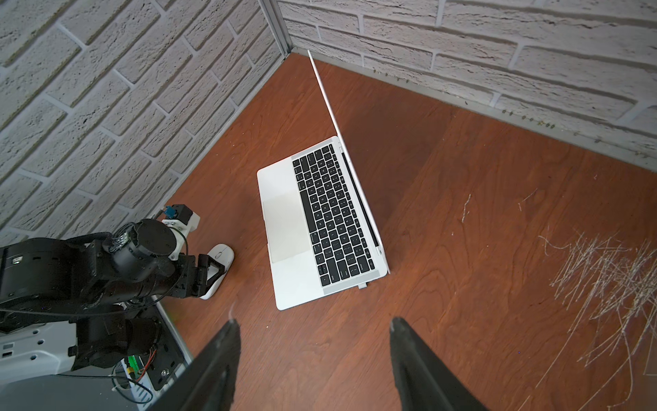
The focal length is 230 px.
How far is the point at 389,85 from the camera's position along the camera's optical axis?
0.567 metres

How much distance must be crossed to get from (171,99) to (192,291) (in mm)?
460

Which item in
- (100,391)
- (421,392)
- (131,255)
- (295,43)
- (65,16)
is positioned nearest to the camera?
(421,392)

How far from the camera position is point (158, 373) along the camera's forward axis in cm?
45.7

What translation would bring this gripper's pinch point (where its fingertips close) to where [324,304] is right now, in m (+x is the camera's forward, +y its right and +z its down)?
(0.323, 0.011, 0.122)

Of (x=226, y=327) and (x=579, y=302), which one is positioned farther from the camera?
(x=579, y=302)

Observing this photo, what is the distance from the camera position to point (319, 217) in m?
0.483

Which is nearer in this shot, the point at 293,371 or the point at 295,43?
the point at 293,371

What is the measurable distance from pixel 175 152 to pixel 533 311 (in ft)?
2.744

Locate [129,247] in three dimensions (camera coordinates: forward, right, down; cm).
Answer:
(28.4, -23.3, 5.2)

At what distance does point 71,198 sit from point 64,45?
302 mm

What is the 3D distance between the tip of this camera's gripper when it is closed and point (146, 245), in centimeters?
29.3

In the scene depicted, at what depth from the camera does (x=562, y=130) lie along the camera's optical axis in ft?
1.347

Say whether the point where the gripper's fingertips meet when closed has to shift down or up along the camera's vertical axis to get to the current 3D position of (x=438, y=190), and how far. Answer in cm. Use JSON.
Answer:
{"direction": "up", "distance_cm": 7.1}

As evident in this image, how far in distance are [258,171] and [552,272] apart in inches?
22.97

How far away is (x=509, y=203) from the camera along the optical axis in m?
0.391

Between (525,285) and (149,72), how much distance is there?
2.713 ft

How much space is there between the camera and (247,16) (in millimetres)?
637

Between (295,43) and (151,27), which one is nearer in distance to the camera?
(151,27)

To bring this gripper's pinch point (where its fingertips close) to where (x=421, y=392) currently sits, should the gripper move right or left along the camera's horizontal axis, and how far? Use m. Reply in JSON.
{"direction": "right", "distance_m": 0.031}

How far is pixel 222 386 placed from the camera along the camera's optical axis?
0.080 metres

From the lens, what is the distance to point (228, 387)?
8.4 centimetres

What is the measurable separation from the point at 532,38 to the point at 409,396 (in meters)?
0.498

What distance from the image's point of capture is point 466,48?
0.421 meters

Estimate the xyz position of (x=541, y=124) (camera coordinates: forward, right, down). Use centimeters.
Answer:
(42.3, 41.2, -13.3)

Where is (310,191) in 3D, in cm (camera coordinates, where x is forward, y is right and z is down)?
(51.4, -1.9, -2.3)

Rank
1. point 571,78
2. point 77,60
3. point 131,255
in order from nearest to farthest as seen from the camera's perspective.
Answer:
point 131,255 < point 571,78 < point 77,60
